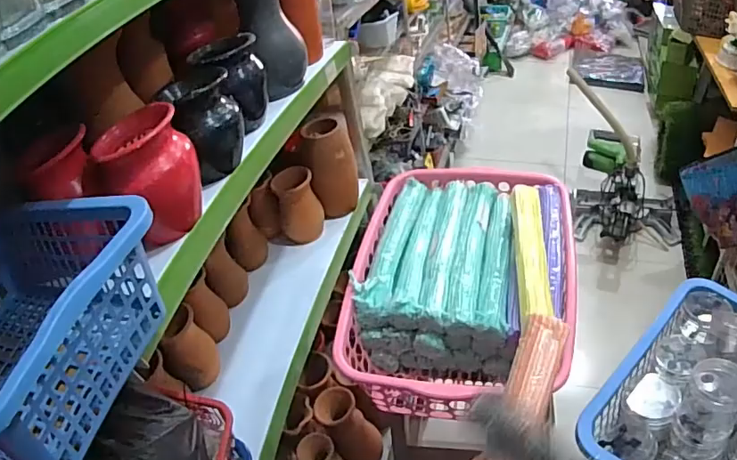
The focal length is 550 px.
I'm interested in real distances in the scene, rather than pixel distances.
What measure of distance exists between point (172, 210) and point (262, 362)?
0.444 meters

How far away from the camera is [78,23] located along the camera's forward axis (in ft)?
1.561

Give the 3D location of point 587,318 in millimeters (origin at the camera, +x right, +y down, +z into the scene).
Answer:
(768, 309, 1795)

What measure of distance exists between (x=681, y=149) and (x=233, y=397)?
2034mm

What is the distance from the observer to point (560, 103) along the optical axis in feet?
9.495

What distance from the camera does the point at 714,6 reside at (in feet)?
5.778

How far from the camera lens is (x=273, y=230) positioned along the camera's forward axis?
1300mm

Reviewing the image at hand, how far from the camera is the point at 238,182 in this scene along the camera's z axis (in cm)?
82.3

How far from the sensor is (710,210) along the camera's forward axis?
1.400 meters

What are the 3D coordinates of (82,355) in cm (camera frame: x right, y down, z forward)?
(-28.2, 10.4, 46.4)

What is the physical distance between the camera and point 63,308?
42.1 cm

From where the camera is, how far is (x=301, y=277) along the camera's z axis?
1231 millimetres

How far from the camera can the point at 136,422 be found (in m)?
0.656

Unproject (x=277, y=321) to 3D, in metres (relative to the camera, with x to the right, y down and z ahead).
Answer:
(-0.197, 0.187, 1.135)
